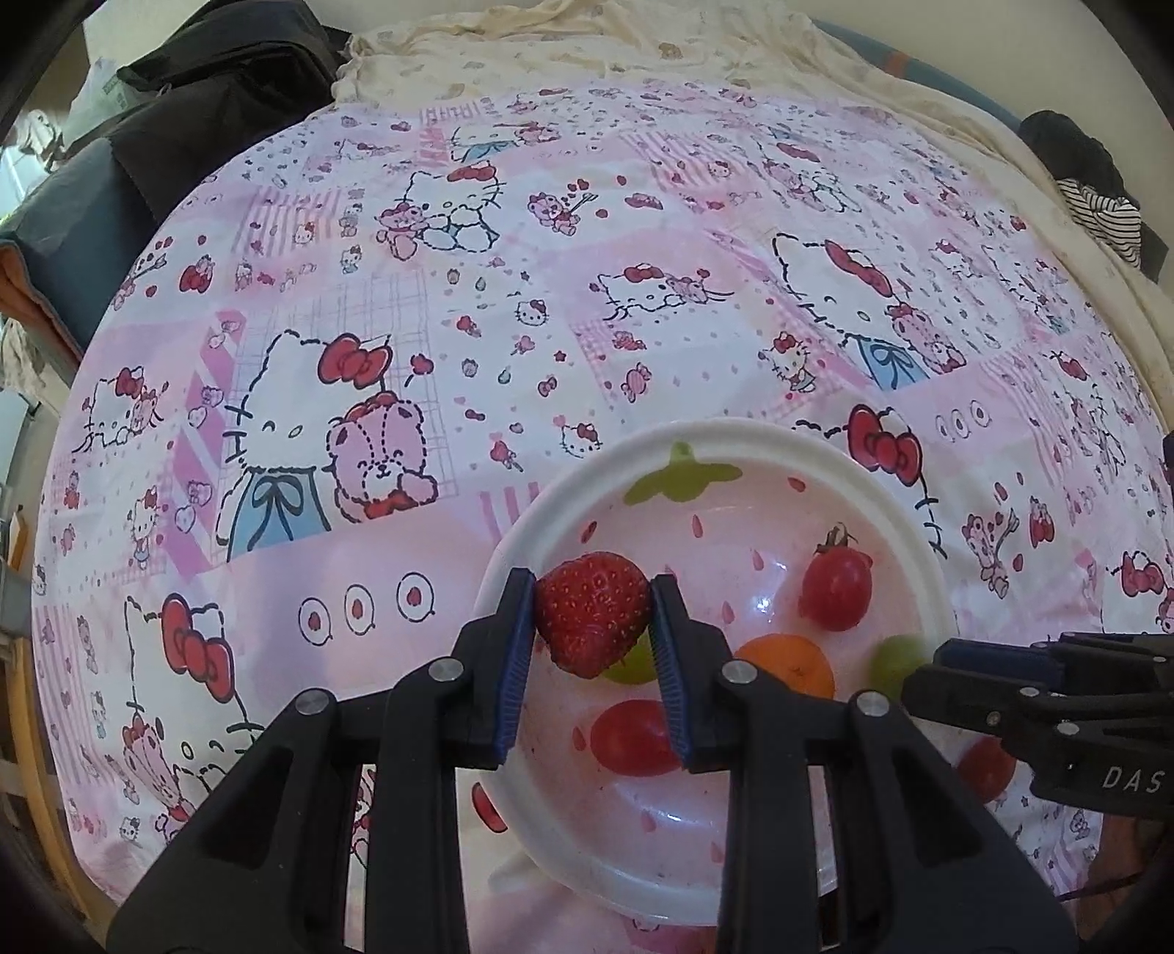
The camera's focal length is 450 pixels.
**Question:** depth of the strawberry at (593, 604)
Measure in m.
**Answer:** approximately 0.10 meters

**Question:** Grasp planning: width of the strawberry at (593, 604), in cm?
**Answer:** approximately 3 centimeters

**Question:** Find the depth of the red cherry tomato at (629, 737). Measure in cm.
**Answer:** approximately 13 centimeters

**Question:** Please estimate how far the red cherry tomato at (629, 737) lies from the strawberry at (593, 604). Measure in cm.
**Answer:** approximately 6 centimeters

